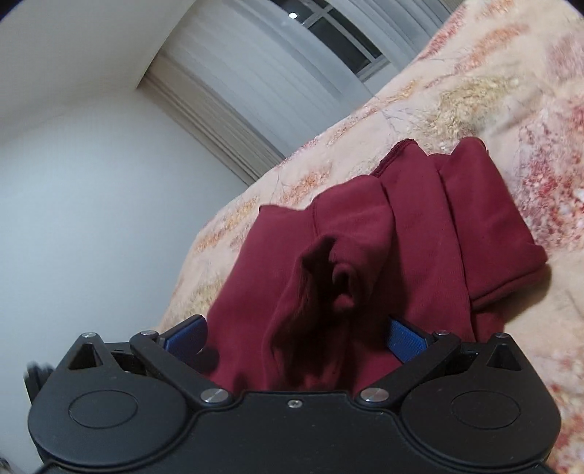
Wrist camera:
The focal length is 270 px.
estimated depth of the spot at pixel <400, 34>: 181.6 cm.
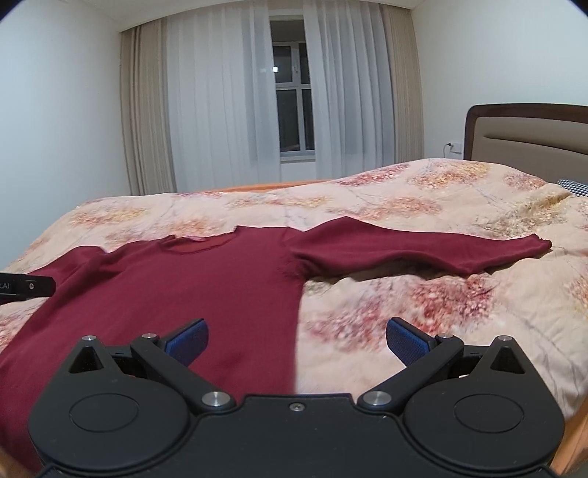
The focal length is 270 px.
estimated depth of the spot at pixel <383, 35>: 219.6 cm.
